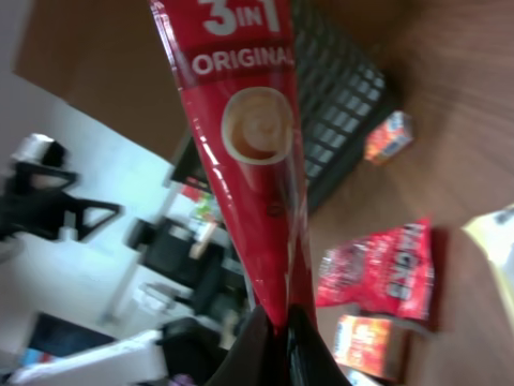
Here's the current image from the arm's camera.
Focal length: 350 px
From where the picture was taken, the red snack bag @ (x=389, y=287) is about 35.1 centimeters away.
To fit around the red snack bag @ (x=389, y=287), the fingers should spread 8.7 centimeters.
